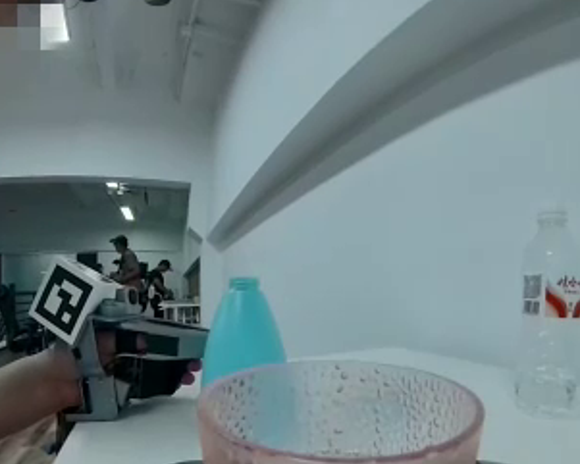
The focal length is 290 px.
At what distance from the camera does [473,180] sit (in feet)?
1.867

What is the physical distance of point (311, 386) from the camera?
92mm

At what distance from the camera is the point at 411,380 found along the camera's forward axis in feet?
0.272

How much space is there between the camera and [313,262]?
4.075 ft

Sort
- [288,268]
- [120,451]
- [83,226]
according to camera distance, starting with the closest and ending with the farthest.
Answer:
1. [120,451]
2. [288,268]
3. [83,226]

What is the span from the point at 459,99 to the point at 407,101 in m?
0.191

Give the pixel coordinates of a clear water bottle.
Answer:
(548, 314)

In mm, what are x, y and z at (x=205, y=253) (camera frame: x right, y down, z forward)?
(-1030, 232, 3584)

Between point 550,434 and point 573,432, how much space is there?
0.027 m

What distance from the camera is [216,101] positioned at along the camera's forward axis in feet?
12.357

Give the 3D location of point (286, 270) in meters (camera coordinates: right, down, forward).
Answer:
(-0.022, 0.197, 1.525)

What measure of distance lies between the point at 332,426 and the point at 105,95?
14.663 ft

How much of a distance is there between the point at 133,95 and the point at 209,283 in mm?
2564

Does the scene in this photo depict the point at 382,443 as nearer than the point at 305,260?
Yes

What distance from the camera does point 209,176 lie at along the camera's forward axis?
11.541 ft

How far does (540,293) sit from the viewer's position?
22.1 centimetres

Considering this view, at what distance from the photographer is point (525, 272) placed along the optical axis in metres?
0.251

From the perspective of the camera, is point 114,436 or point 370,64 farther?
point 370,64
